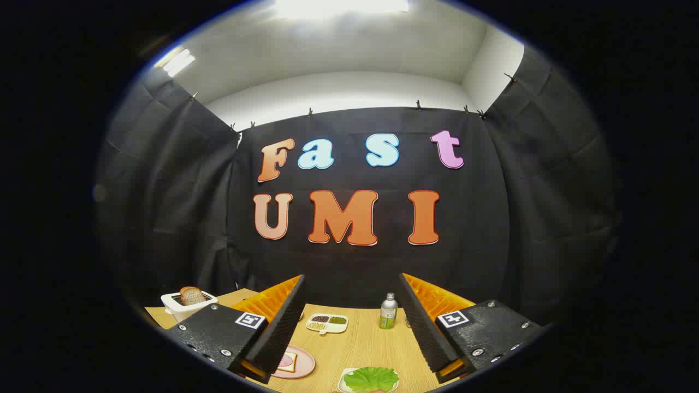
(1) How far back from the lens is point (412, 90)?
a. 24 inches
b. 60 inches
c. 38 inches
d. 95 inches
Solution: b
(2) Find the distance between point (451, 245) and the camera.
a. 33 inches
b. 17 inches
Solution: a
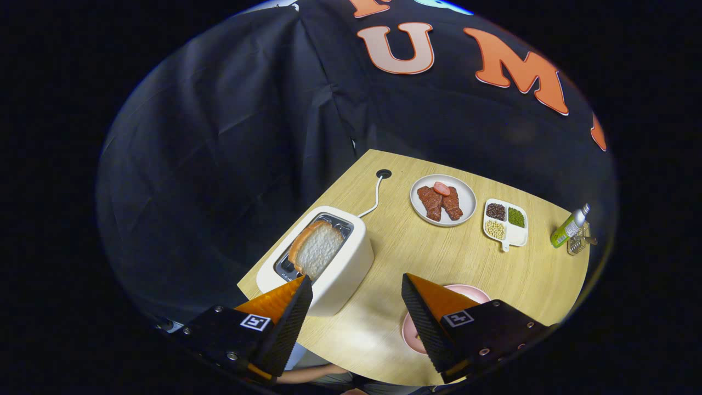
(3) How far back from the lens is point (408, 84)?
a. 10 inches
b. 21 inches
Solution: b
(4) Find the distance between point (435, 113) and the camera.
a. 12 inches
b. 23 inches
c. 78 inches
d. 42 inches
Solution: b
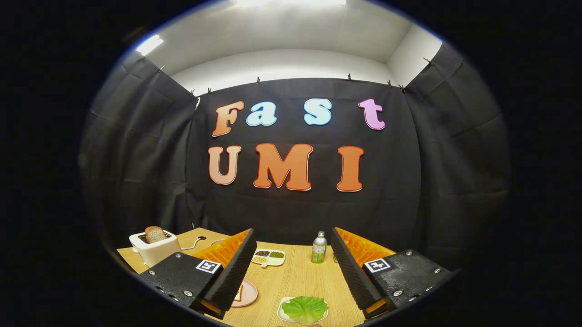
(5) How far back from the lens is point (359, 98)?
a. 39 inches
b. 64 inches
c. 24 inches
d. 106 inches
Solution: a
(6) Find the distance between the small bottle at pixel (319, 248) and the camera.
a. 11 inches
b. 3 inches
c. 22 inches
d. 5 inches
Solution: c
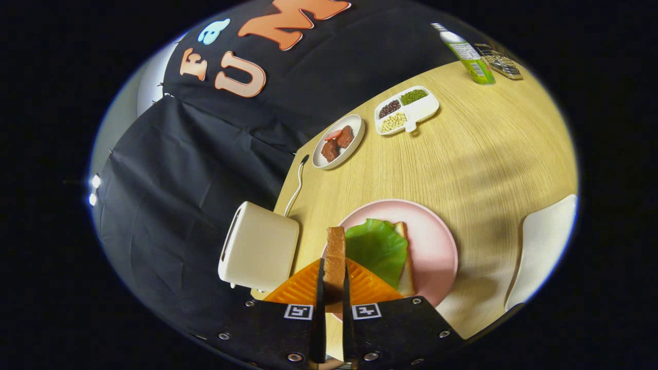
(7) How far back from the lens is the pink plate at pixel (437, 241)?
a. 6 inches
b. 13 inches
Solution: a
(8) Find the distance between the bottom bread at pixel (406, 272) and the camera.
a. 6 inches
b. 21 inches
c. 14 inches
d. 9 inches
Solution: a
